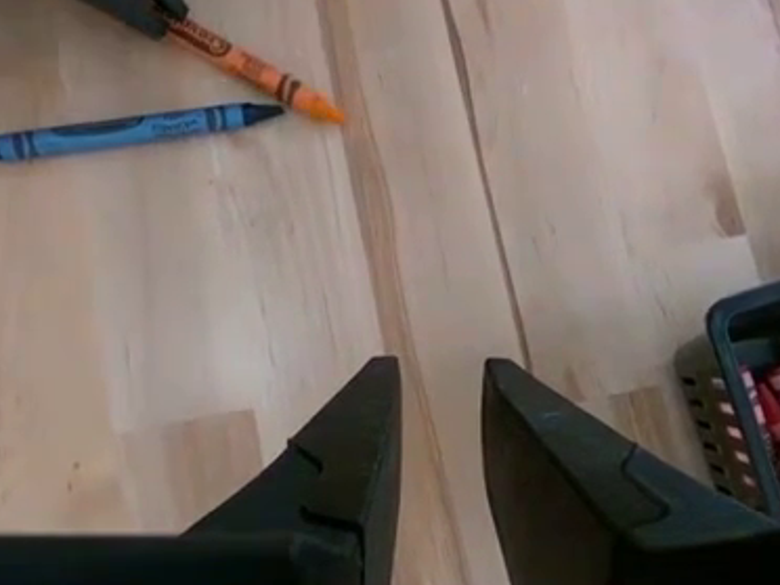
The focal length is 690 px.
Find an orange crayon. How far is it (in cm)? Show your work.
Pixel: (275, 82)
Endpoints: (169, 24), (342, 119)
Span in the image = √((342 - 169)² + (119 - 24)²) = 197 px
Real span ≈ 6.5 cm
Distance from the camera = focal length × real span / span in the image = 690 × 6.5 / 197 = 22.8 cm
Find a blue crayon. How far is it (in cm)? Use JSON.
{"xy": [112, 135], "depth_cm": 22.0}
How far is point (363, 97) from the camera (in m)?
0.232
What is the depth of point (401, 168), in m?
0.229
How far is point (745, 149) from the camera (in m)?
0.240
